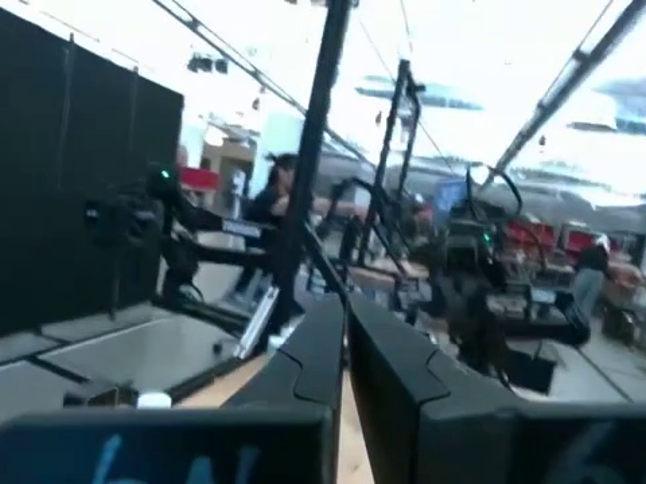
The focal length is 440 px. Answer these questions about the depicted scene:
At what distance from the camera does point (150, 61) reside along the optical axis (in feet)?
10.973

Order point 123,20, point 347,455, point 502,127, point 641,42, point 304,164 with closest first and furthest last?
point 347,455 < point 304,164 < point 123,20 < point 641,42 < point 502,127

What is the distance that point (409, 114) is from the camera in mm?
3410

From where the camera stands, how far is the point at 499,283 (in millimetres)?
639

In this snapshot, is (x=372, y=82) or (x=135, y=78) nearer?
(x=135, y=78)

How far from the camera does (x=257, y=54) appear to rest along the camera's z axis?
4.075 metres

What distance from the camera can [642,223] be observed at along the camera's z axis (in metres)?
4.341

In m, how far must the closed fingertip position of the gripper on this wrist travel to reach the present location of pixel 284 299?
0.756

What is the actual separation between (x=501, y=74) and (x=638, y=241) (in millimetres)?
2161

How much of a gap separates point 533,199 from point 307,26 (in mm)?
2765

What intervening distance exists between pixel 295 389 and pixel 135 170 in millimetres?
3228

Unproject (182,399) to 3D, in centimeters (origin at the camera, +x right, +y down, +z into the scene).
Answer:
(-18.3, 20.5, 56.1)

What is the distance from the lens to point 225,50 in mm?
3961

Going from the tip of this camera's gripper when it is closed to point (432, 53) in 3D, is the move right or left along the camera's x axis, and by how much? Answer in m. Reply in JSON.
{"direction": "right", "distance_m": 0.967}

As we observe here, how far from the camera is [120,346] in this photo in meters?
2.680

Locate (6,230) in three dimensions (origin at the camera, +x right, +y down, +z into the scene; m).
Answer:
(-1.701, -0.061, 2.271)

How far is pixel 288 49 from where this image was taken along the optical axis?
4.061 meters

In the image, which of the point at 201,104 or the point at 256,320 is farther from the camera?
the point at 201,104

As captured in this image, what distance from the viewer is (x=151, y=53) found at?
3.344m

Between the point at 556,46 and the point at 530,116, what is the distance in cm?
68.4

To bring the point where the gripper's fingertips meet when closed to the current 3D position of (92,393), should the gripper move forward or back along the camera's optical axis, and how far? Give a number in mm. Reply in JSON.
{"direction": "forward", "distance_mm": 313}

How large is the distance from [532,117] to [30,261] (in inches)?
165.28

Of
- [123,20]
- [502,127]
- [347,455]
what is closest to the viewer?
[347,455]

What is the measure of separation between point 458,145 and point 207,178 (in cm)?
241.4

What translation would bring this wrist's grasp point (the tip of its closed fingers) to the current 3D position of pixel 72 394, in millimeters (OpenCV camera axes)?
(-249, 129, 301)

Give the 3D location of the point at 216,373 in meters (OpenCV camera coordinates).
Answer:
(-0.164, 0.200, 0.662)

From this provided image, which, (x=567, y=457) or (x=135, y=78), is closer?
(x=567, y=457)
